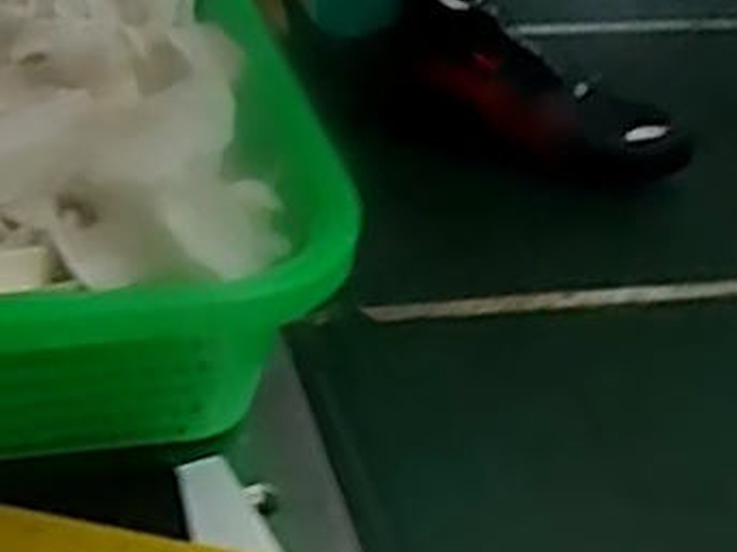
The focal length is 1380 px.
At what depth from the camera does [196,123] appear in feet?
2.031

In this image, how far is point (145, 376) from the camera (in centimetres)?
54.1

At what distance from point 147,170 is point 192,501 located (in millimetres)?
143

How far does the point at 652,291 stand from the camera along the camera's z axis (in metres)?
0.779

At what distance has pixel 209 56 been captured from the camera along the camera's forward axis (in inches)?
25.63

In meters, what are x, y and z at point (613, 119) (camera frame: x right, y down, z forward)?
(0.146, -0.094, 0.839)

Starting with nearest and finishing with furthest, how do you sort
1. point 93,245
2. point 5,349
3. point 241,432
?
point 5,349, point 93,245, point 241,432

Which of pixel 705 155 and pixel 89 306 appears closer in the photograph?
pixel 89 306

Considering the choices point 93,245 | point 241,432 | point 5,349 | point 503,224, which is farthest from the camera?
point 503,224

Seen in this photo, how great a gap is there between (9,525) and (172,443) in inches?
3.36

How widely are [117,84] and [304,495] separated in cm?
20.1

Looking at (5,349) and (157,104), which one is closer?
(5,349)

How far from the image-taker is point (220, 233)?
577mm

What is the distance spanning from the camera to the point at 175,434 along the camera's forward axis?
0.581 metres

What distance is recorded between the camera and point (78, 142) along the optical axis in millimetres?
576

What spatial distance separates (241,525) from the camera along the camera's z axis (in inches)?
22.94

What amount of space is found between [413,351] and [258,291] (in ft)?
0.685

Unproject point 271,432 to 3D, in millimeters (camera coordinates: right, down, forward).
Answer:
(-43, 69, 610)

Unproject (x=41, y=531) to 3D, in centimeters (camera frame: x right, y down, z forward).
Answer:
(-12.6, 9.8, 52.4)

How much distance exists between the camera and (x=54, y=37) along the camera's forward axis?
62.5 centimetres

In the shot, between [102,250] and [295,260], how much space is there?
3.09 inches

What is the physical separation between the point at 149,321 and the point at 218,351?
0.150ft

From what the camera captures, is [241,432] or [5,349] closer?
[5,349]
